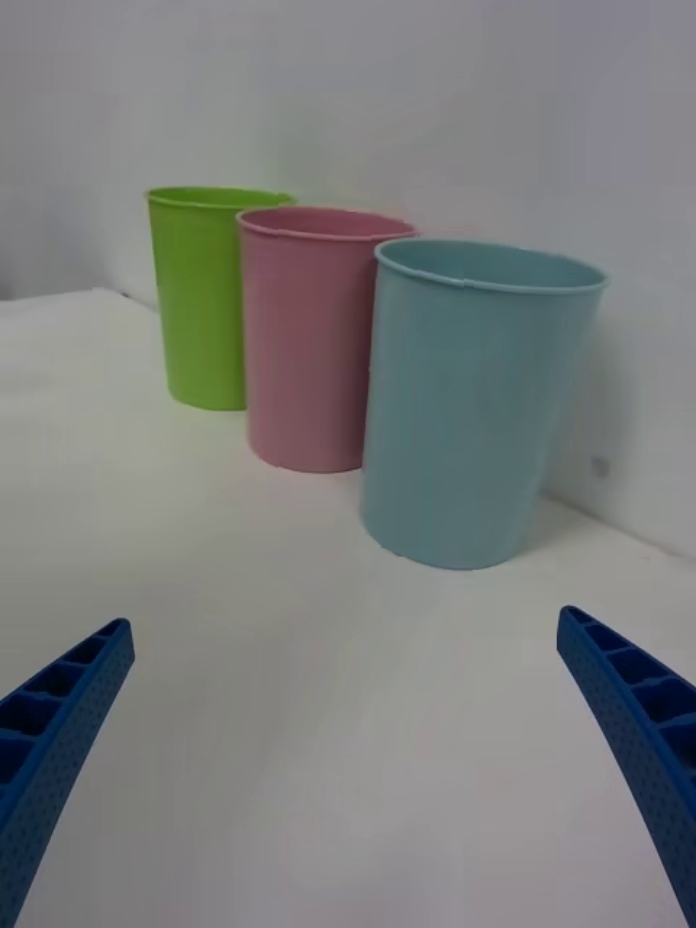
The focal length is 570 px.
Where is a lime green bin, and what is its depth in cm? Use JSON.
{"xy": [195, 242], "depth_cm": 56.3}
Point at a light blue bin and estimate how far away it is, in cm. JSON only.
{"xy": [470, 374], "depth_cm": 37.2}
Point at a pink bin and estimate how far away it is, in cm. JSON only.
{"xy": [308, 292], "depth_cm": 46.6}
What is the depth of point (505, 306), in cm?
34.4
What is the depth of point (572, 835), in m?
0.284
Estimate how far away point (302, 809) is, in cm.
28.5
